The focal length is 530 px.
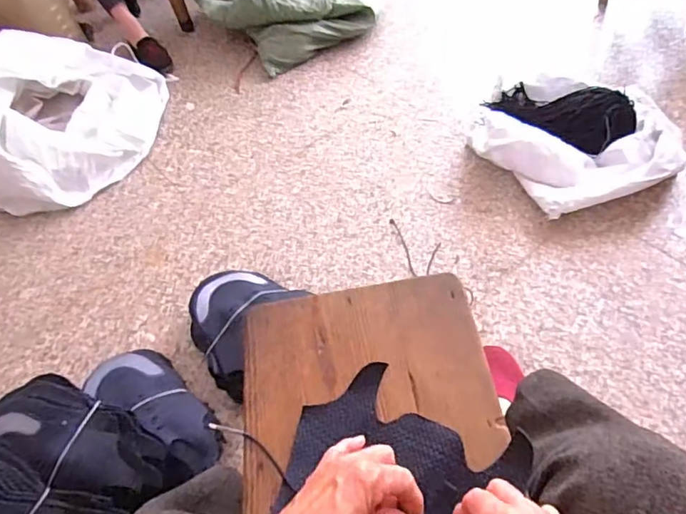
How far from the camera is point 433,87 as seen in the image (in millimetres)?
1378

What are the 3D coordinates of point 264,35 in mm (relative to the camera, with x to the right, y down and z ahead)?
(-225, -647, 1505)

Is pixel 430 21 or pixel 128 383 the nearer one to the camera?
pixel 128 383

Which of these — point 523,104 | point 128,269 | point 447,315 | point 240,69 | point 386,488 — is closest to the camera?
point 386,488

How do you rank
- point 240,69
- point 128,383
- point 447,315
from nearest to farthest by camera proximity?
point 447,315 < point 128,383 < point 240,69

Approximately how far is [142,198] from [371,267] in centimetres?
58.3

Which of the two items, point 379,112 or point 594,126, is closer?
point 594,126

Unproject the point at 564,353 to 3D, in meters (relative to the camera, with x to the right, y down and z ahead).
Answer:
(0.388, 0.168, 0.918)

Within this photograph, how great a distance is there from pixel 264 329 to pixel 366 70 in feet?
3.588

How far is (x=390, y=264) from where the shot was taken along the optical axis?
3.518 feet

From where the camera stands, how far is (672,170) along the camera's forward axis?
1.006m

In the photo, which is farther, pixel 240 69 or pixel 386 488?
pixel 240 69

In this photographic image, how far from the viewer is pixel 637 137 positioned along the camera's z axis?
1058 millimetres

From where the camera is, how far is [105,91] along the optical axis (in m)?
1.347

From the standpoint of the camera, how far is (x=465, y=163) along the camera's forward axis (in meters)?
1.210

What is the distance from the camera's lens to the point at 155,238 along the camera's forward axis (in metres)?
1.186

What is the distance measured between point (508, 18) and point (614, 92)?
0.634 metres

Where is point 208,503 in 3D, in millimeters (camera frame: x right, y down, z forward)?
(-144, 265, 598)

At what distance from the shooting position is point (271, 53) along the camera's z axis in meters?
1.473

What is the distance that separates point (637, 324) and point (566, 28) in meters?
1.067

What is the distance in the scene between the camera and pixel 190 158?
4.307ft

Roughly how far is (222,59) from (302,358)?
1297mm

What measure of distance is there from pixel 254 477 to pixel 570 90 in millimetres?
1085
